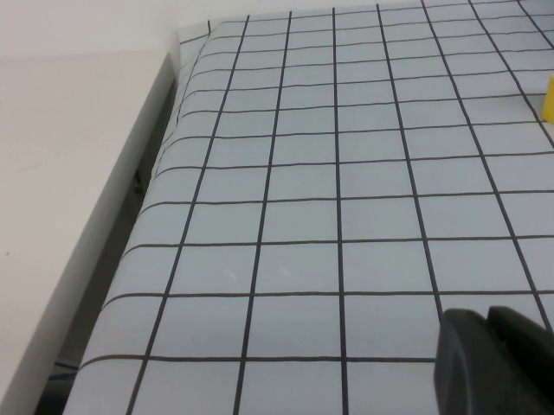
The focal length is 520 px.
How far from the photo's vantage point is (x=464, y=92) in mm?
436

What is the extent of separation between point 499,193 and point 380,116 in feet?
0.417

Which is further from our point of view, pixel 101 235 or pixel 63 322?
pixel 101 235

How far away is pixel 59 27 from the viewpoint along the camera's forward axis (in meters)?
0.663

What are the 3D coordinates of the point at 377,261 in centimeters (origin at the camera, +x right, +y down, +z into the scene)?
(5.6, 2.8, 30.0)

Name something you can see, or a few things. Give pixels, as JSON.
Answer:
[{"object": "yellow block", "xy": [550, 97]}]

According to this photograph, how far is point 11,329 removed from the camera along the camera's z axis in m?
0.334

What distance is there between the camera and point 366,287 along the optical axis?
286mm

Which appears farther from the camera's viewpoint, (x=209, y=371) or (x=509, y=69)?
(x=509, y=69)

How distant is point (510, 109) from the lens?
16.03 inches

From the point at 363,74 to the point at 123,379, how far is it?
34.7 centimetres

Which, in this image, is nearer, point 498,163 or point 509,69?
point 498,163

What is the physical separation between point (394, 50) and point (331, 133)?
6.23 inches

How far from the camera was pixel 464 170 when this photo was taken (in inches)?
14.01

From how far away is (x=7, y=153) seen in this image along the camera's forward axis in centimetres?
50.8

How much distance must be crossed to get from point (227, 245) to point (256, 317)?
6.2 cm

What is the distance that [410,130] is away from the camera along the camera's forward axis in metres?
0.405

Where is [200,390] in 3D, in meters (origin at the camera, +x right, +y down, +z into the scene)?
(-0.037, 0.084, 0.248)
